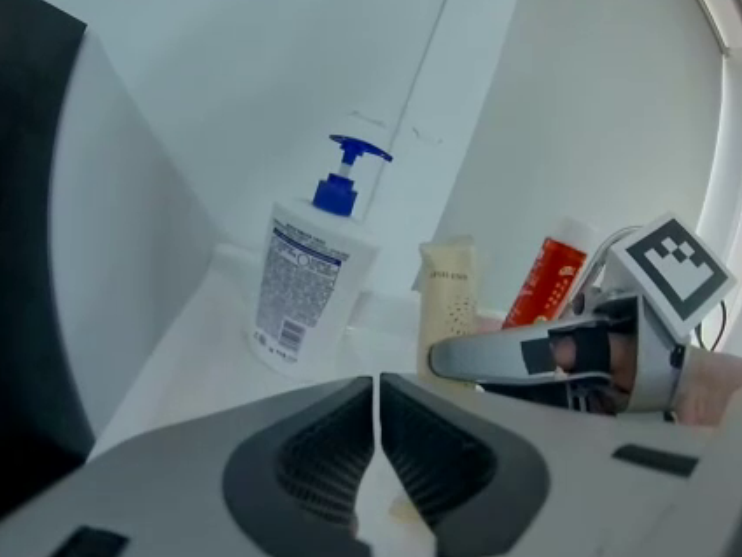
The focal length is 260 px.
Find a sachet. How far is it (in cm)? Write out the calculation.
Location: (447, 291)
Endpoints: (420, 311), (476, 313)
Apparent span = √((476 − 420)² + (313 − 311)²) = 56 px
True span ≈ 4.2 cm
Depth = focal length × true span ÷ apparent span = 260 × 4.2 ÷ 56 = 19.5 cm
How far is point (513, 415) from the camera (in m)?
0.067
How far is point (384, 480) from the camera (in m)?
0.140
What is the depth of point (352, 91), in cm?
26.9
